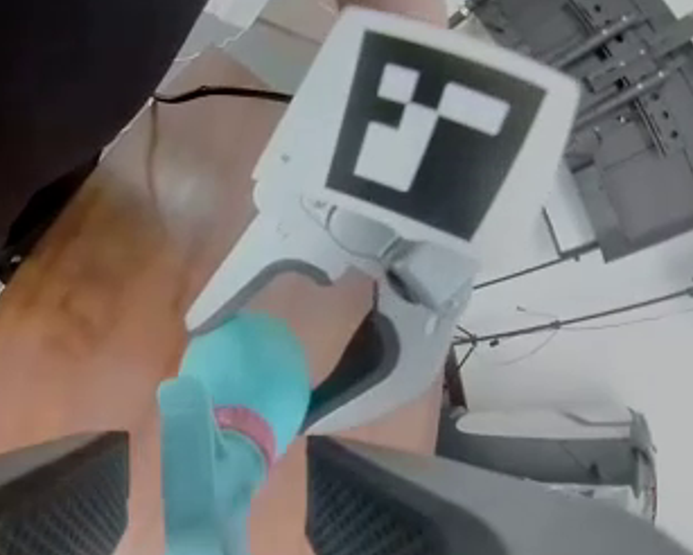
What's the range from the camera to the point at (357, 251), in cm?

Looks like 14.9cm.

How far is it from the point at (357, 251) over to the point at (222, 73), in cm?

Straight line: 42.8cm.

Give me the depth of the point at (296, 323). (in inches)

It's roughly 15.1in from the lens.

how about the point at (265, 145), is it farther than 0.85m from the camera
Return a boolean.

False

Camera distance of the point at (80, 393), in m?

The depth is 0.203m.

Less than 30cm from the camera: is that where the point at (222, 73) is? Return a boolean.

False

